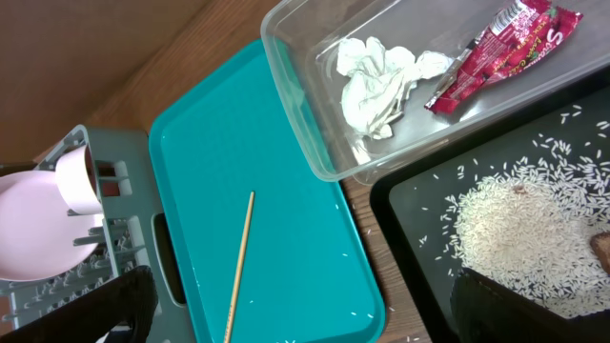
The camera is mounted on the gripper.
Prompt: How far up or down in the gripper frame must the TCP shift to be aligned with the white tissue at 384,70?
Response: Up 3.0 cm.

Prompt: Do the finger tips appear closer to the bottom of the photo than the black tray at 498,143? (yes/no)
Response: Yes.

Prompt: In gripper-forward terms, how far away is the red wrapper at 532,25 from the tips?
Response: Roughly 23.0 cm.

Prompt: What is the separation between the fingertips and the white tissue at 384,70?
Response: Roughly 29.2 cm.

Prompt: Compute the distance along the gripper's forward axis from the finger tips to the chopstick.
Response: Roughly 30.4 cm.

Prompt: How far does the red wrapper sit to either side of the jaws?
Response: Right 20.2 cm.

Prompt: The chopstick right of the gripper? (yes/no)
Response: No.

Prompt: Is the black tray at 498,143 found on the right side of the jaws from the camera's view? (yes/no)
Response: Yes.

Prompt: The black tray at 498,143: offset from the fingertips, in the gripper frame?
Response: Right 18.7 cm, down 2.8 cm and forward 20.9 cm.

